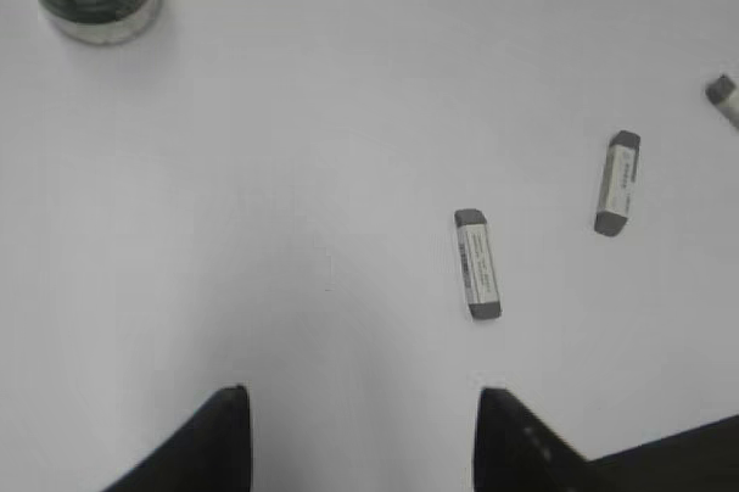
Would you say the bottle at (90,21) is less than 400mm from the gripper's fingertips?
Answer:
yes
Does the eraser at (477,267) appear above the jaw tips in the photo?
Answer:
Yes.
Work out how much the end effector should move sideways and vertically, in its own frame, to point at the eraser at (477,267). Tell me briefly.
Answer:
You'd move 69mm right and 44mm down.
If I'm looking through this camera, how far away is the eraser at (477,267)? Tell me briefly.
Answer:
Somewhere near 339mm.
